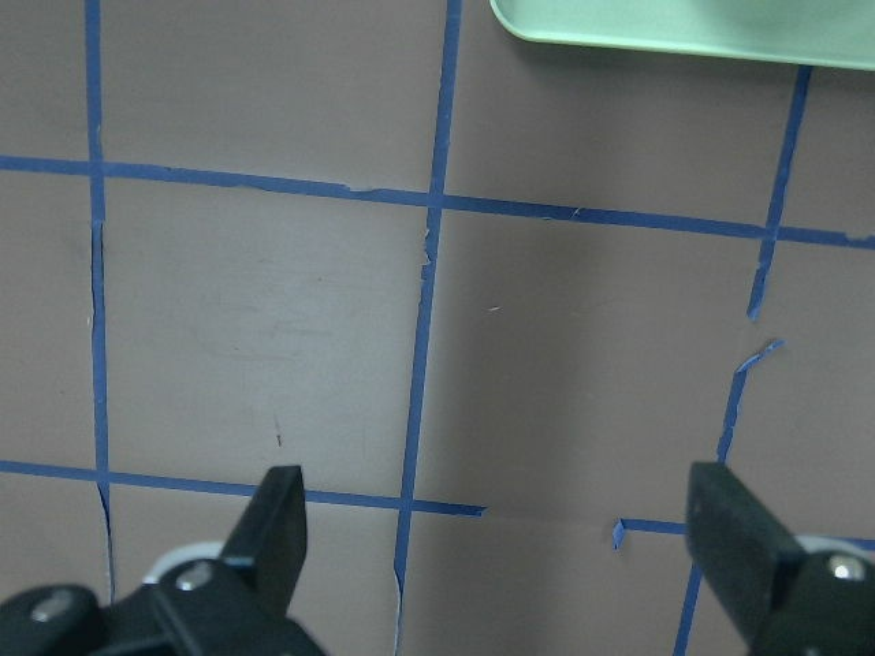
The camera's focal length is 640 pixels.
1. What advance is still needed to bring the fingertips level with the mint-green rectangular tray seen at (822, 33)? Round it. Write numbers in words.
thirty-one centimetres
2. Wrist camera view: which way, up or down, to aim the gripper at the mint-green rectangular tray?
up
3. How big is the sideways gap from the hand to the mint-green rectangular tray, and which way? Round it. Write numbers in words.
right: twenty-three centimetres
